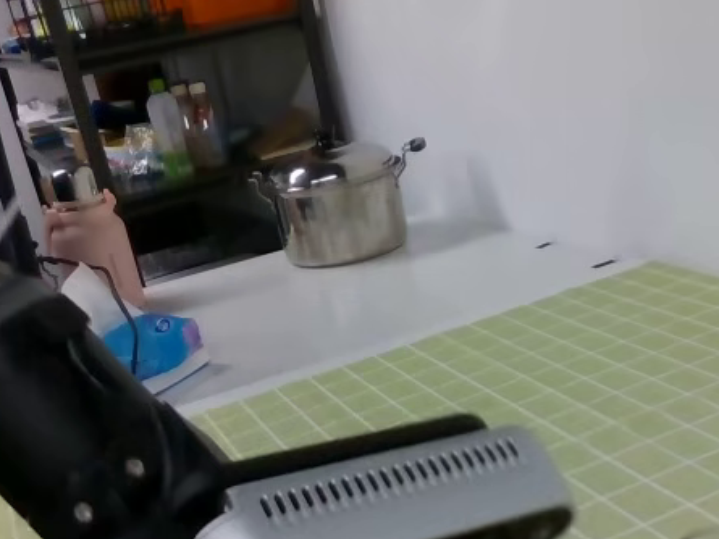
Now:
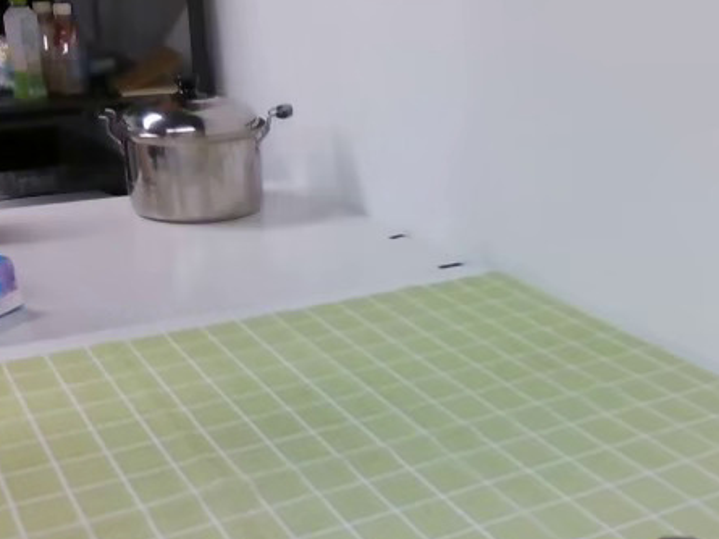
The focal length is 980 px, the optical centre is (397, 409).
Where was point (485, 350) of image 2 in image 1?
[658, 338]
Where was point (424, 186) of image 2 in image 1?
[565, 191]
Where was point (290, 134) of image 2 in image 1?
[424, 166]
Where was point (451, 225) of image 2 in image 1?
[599, 224]
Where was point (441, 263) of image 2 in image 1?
[594, 263]
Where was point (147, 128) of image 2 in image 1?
[293, 183]
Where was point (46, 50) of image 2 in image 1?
[187, 129]
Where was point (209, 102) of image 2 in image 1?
[345, 149]
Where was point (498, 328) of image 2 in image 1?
[667, 315]
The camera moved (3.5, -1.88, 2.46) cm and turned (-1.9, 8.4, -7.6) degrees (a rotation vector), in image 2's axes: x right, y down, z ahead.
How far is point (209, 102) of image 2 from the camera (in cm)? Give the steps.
Match in image 1: (345, 149)
Lens distortion: small
With the camera's turn undone = (345, 149) rotated by (1.9, -8.4, 7.6) degrees = (236, 95)
Disparity in x = 236 - 209 = 27 px
Pixels from centre = 236 - 397 = -161 px
Depth = (focal length · move right - pixels from centre · move ahead) / disparity = (980 · 3.5 - (-161) · 2.46) / 27 = (3430 - (-396.06)) / 27 = 3826.06 / 27 = 141.7 cm
